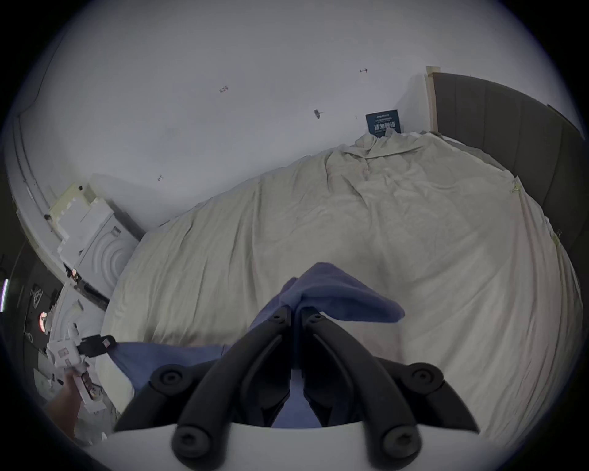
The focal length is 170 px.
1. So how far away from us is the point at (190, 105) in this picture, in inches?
Maybe 22.8 in.
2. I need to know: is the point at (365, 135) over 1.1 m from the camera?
nope
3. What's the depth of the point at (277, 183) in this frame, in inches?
About 25.9 in.
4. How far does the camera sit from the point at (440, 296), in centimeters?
It's roughly 20.5 cm from the lens.
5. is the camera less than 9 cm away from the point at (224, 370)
yep
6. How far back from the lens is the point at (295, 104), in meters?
Estimated at 0.627 m.
